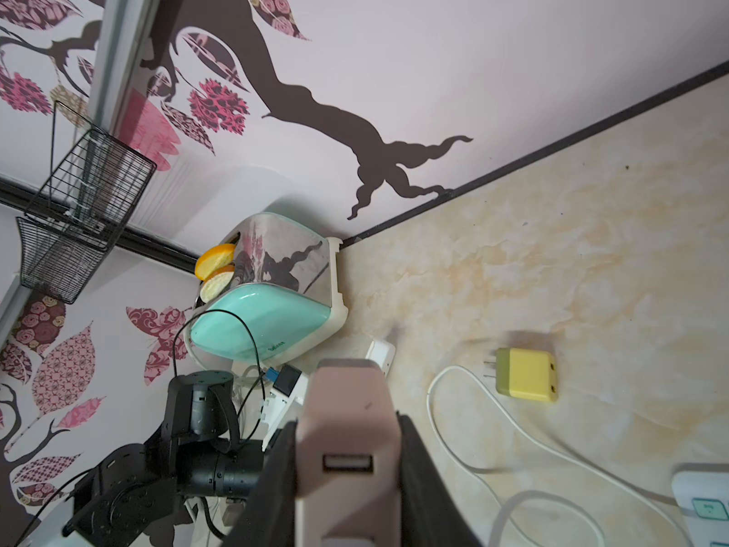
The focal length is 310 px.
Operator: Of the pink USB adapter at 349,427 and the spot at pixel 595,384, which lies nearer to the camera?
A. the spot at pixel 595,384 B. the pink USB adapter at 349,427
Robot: B
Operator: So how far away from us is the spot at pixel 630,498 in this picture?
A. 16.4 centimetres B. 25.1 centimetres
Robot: B
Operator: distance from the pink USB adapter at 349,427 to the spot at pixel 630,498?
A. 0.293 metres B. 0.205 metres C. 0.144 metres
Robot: A
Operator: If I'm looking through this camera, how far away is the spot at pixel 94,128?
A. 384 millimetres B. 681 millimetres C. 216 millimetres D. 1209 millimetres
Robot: A
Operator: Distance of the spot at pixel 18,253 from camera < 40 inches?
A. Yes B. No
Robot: A
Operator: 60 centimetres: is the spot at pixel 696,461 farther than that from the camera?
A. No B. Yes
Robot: A
